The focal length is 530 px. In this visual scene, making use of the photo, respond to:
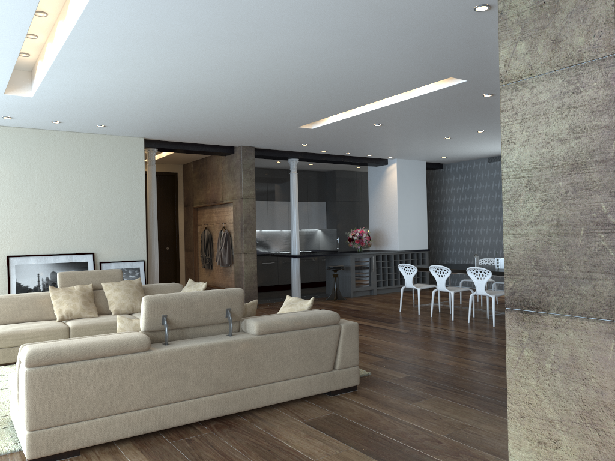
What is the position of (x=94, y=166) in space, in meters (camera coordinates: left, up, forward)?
(3.32, 1.00, 8.31)

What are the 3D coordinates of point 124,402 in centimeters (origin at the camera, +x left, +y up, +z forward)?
(119, -112, 347)

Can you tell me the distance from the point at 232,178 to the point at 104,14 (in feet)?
20.3

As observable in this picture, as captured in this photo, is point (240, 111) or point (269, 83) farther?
point (240, 111)

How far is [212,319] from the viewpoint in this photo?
404 cm

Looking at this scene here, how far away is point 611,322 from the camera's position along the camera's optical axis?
6.63 feet

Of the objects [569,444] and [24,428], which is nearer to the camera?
[569,444]

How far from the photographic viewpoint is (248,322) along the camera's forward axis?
163 inches

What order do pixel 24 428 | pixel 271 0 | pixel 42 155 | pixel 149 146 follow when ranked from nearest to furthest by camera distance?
pixel 24 428 < pixel 271 0 < pixel 42 155 < pixel 149 146

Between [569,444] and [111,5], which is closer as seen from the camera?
[569,444]

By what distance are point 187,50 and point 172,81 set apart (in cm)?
101

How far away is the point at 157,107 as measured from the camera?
6.72 metres

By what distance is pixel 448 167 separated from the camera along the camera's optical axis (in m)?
13.0

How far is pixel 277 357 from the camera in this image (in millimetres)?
4120

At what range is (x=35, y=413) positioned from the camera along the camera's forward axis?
3.18 metres

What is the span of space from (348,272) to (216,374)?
7.58 metres

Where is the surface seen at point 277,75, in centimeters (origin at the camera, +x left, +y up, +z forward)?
(31, 160, 548)

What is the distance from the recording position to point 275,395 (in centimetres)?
411

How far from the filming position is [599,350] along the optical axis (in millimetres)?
2059

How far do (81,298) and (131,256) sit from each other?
2.15 m

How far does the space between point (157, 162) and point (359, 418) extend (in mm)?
9071

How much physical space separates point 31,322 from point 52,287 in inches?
18.6

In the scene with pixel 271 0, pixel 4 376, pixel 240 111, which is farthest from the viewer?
pixel 240 111
